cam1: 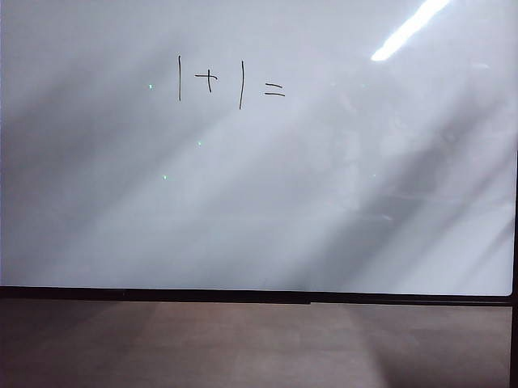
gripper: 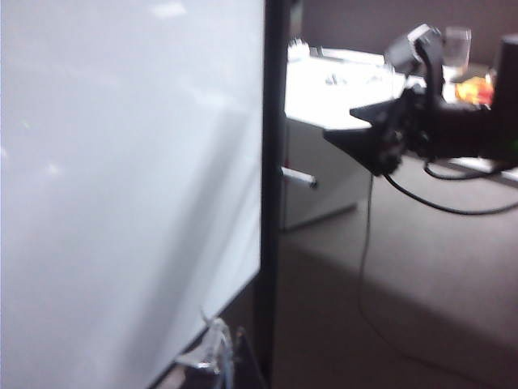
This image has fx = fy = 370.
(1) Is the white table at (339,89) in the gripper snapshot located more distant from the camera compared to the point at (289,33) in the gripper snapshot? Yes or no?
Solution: yes
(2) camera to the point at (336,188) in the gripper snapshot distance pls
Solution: Maybe 6.0 ft.
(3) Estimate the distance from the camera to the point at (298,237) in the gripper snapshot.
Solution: The depth is 5.9 ft.
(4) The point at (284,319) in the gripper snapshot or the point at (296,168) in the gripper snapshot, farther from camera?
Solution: The farther one is the point at (296,168) in the gripper snapshot.
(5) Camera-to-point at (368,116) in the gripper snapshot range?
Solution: Roughly 1.5 ft from the viewpoint.
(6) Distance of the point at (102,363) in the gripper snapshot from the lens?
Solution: Roughly 1.2 ft.
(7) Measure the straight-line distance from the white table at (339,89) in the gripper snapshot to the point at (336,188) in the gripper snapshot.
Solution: It comes to 2.2 ft.
